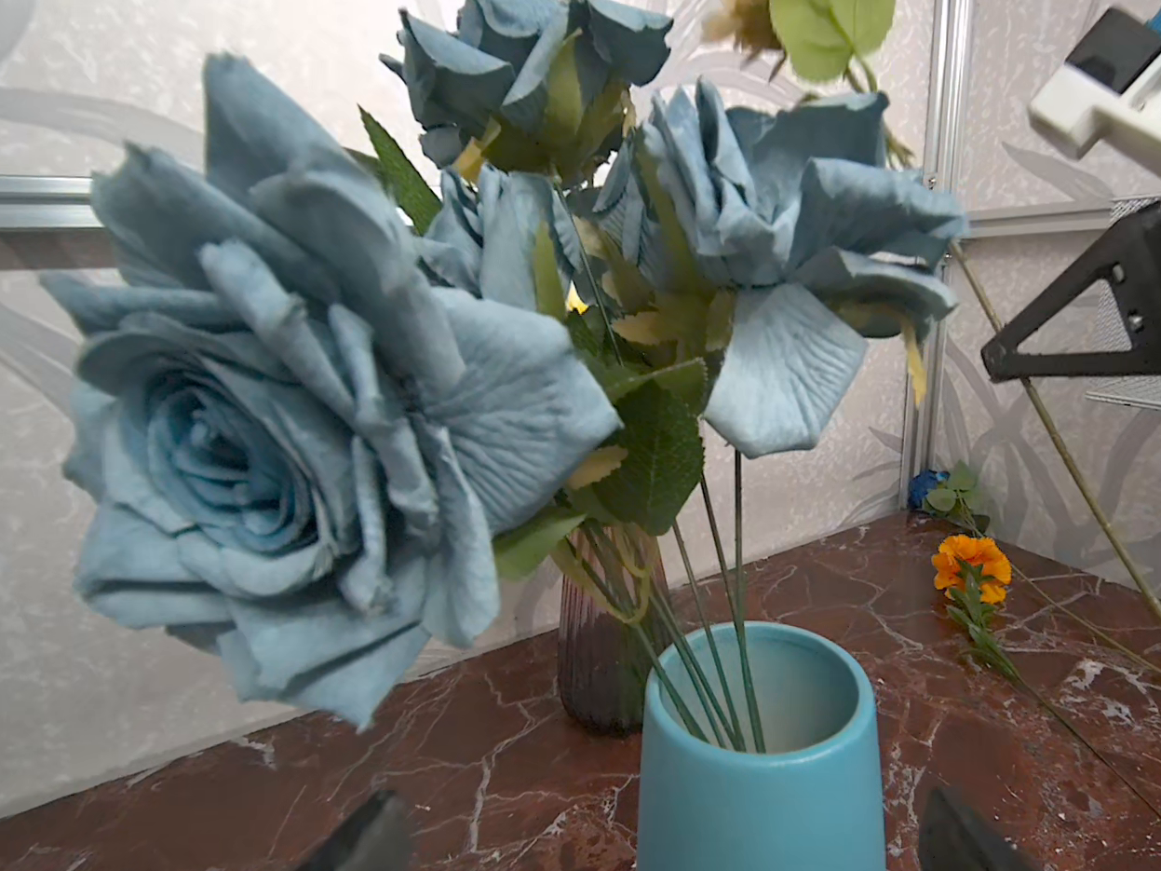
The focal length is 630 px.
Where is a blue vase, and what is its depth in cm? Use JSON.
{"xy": [760, 831], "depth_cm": 16.4}
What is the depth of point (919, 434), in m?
0.928
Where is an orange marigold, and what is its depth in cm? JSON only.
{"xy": [978, 554], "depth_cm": 66.4}
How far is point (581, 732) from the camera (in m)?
0.503
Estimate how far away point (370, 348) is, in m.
0.097
